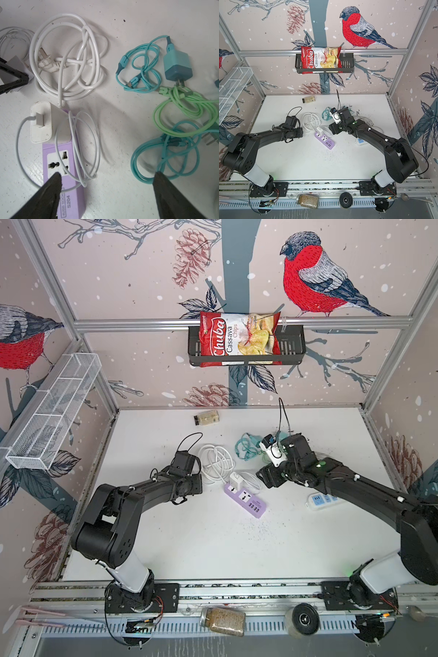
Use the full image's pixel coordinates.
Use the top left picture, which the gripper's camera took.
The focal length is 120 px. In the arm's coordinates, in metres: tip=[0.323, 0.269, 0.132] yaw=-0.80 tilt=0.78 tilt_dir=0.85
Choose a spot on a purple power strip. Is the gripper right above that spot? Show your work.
Purple power strip: at (66, 201)
Where the gripper would land: (112, 162)
Offset right in the image ≈ -0.063 m
Offset up in the image ≈ -0.045 m
Image right, in the arm's axes = (cos(yaw), sin(yaw)) = (cos(-0.80), sin(-0.80)) = (0.697, -0.717)
Image up, in the arm's axes = (-sin(yaw), cos(yaw)) = (0.717, 0.697)
Move = offset right * image right + offset up * image up = -0.063 * (0.697, -0.717) + (-0.045) * (0.717, 0.697) = (-0.076, 0.014) m
Target = tip + move = (0.323, 0.269) + (-0.076, 0.014) = (0.247, 0.283) m
Distance to move = sqrt((-0.076)^2 + 0.014^2) = 0.077 m
Lined up (within 0.02 m)? 0.077 >= 0.02, so no
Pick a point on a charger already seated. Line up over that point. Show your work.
Charger already seated: at (42, 123)
Where the gripper would land: (112, 162)
Offset right in the image ≈ -0.077 m
Offset up in the image ≈ 0.047 m
Image right, in the arm's axes = (cos(yaw), sin(yaw)) = (cos(-0.80), sin(-0.80)) = (0.697, -0.717)
Image up, in the arm's axes = (-sin(yaw), cos(yaw)) = (0.717, 0.697)
Move = offset right * image right + offset up * image up = -0.077 * (0.697, -0.717) + 0.047 * (0.717, 0.697) = (-0.020, 0.088) m
Target = tip + move = (0.323, 0.269) + (-0.020, 0.088) = (0.303, 0.357) m
Distance to move = sqrt((-0.020)^2 + 0.088^2) = 0.090 m
Lined up before the move (within 0.02 m)? 0.090 >= 0.02, so no
